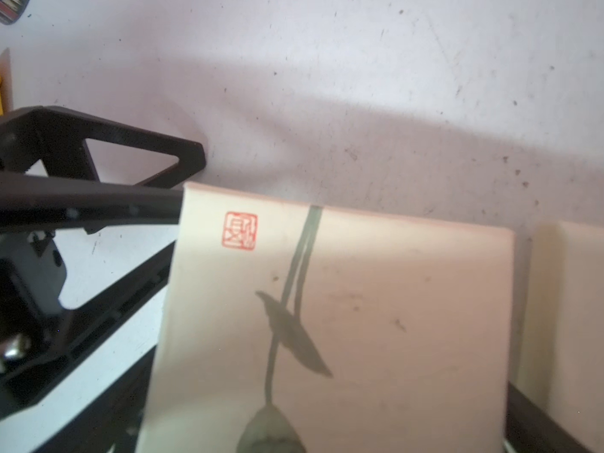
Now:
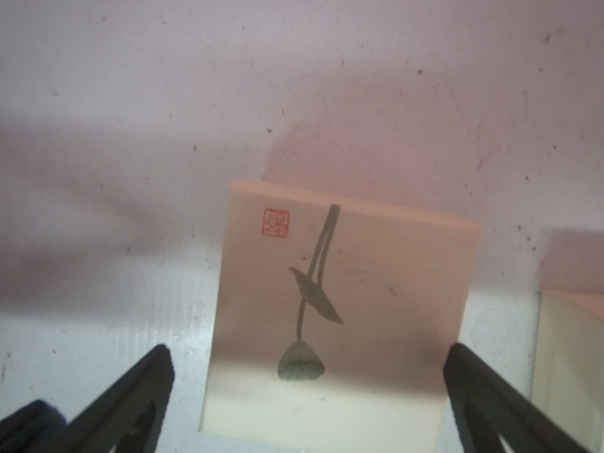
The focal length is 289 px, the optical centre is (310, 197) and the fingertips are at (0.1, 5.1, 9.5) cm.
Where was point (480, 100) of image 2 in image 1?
[461, 28]
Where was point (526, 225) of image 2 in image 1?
[514, 156]
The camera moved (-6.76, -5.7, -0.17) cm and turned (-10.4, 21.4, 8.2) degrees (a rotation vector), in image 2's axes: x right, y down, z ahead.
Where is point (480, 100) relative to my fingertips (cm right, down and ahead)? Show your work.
Same point in image 1: (461, 28)
Lens distortion: small
Corrected for the turn = (461, 28) rotated by (10.4, -21.4, -8.2) degrees = (323, -42)
Disparity in x = 323 - 480 = -157 px
Pixels from centre = 323 - 310 = 13 px
Depth = (focal length · move right - pixels from centre · move ahead) / disparity = (289 · (-6.76) - 13 · (-0.17)) / (-157) = (-1953.64 - (-2.21)) / (-157) = -1951.43 / (-157) = 12.4 cm
Right of the camera ≈ 7.4 cm
Down from the camera ≈ -3.9 cm
From the fingertips = (right, down, depth) - fingertips = (7.4, -3.9, 12.4) - (0.1, 5.1, 9.5) = (7.3, -9.0, 2.9) cm
Between the fingers? no
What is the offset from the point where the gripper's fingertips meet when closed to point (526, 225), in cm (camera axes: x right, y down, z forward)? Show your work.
Same point in image 1: (514, 156)
Lens distortion: small
Corrected for the turn = (514, 156) rotated by (10.4, -21.4, -8.2) degrees = (377, 93)
Disparity in x = 377 - 526 = -149 px
Pixels from centre = 377 - 310 = 67 px
Depth = (focal length · move right - pixels from centre · move ahead) / disparity = (289 · (-6.76) - 67 · (-0.17)) / (-149) = (-1953.64 - (-11.39)) / (-149) = -1942.25 / (-149) = 13.0 cm
Right of the camera = (x - centre x) · depth / focal length = (526 - 310) · 13.0 / 289 = 9.7 cm
Down from the camera = (y - centre y) · depth / focal length = (225 - 197) · 13.0 / 289 = 1.3 cm
From the fingertips = (right, down, depth) - fingertips = (9.7, 1.3, 13.0) - (0.1, 5.1, 9.5) = (9.6, -3.8, 3.5) cm
Between the fingers? no
